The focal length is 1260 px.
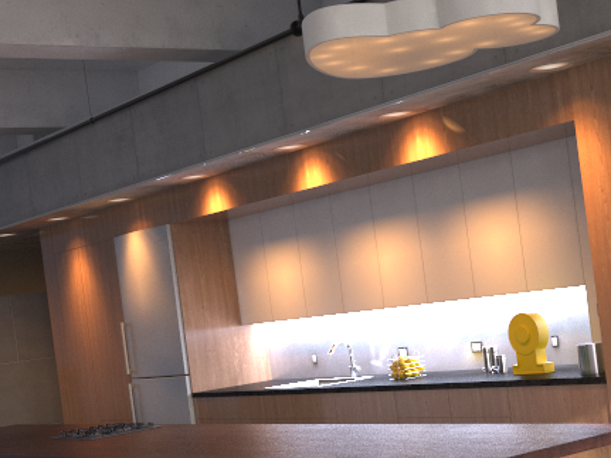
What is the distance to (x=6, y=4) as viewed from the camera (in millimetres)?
8004

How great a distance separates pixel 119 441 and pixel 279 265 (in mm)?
2903

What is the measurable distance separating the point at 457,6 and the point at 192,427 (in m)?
3.82

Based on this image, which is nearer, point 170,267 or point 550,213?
point 550,213

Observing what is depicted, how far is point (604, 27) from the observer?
591 cm

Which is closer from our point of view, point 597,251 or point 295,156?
point 597,251

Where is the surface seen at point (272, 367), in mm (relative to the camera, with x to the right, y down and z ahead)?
(-277, 1187, 10697)

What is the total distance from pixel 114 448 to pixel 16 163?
5.05m

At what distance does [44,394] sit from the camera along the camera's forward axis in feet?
44.1

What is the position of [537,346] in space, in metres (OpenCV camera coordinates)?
(1.41, 0.71, 7.51)

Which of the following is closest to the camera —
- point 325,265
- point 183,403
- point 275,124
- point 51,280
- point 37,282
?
point 275,124

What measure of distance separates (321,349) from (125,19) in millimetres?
3151

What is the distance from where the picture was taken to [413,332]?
30.1 ft

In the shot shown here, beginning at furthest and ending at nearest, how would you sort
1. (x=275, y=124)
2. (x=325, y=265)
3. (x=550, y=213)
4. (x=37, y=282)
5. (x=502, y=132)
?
(x=37, y=282) > (x=325, y=265) > (x=275, y=124) > (x=550, y=213) > (x=502, y=132)

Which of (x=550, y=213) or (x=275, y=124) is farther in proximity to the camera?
(x=275, y=124)

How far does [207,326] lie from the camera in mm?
10437

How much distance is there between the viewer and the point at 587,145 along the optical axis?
262 inches

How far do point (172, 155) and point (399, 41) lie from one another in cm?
427

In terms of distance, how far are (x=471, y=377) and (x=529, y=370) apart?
0.44m

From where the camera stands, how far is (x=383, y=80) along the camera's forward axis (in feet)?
23.8

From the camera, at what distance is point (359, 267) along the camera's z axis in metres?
9.25

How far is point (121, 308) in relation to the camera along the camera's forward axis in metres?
11.2

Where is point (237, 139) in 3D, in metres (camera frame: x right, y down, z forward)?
(-0.46, -0.60, 8.56)
